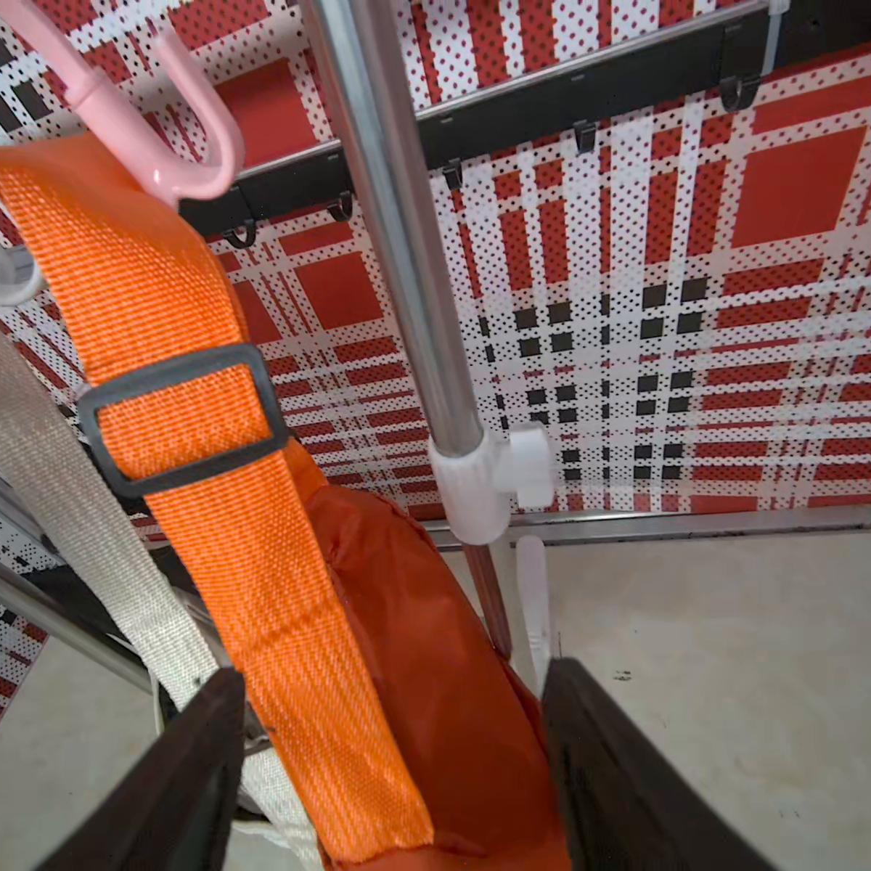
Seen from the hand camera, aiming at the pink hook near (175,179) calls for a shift up.
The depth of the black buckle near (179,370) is 5.1 inches.
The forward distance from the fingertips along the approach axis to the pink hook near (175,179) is 3.8 inches.
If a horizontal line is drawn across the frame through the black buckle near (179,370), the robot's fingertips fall below it.
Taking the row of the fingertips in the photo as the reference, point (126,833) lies below it.
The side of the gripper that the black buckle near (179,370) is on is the left.
